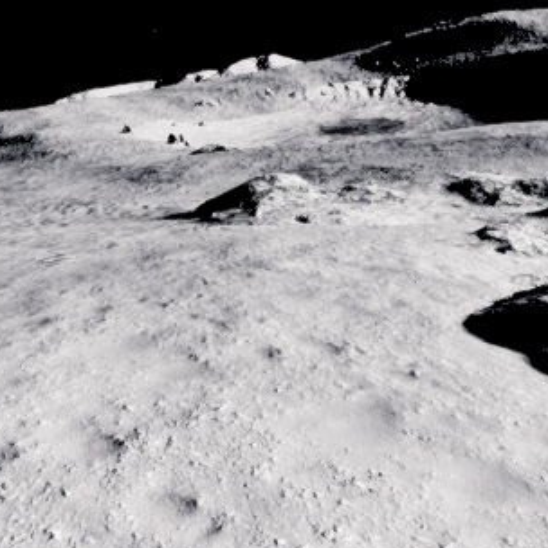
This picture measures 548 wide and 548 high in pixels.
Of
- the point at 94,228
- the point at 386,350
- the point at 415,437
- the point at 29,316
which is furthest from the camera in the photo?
the point at 94,228

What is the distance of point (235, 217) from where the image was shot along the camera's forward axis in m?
29.5

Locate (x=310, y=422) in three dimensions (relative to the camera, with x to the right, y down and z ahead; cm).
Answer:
(42, 170, 636)

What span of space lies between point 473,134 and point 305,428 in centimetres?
6327

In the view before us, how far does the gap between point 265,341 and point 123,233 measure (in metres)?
19.1

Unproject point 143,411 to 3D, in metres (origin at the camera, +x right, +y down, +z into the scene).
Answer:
(-1.52, 1.62, 6.49)

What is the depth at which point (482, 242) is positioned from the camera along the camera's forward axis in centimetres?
2185

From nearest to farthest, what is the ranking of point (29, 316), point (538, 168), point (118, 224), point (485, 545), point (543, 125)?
point (485, 545) < point (29, 316) < point (118, 224) < point (538, 168) < point (543, 125)

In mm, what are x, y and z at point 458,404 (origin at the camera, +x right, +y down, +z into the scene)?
(2298, 1650, 7046)

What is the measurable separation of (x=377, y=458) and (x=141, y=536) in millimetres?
2504

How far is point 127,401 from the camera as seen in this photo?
22.2ft

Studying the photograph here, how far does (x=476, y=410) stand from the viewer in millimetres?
6916

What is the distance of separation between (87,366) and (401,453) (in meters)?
4.43

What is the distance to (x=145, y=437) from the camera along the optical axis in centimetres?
591

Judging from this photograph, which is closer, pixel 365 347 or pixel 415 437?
pixel 415 437

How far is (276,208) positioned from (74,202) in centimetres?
3298

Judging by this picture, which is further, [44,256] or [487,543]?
[44,256]

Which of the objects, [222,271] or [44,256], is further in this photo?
[44,256]

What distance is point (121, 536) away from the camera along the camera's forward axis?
4.30 m

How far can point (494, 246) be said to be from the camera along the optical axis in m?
21.5

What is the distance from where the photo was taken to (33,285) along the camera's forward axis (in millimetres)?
13711

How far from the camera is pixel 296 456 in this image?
560cm

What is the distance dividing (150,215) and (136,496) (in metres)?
37.4
